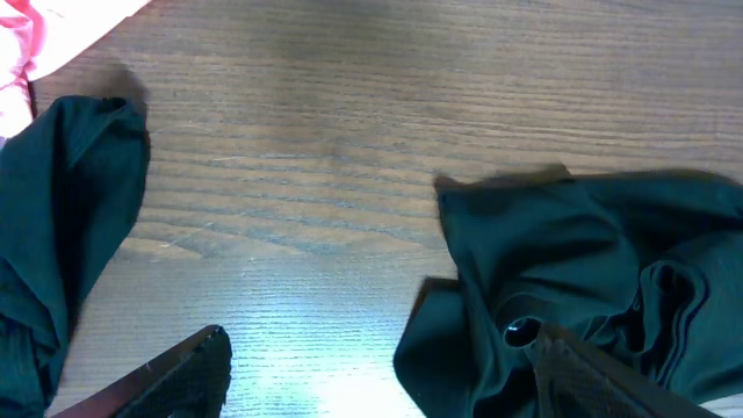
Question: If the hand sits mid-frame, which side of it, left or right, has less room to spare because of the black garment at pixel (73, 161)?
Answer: Left

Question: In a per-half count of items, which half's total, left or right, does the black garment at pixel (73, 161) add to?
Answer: Left

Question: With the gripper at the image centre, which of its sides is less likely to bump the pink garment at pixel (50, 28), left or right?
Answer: Right

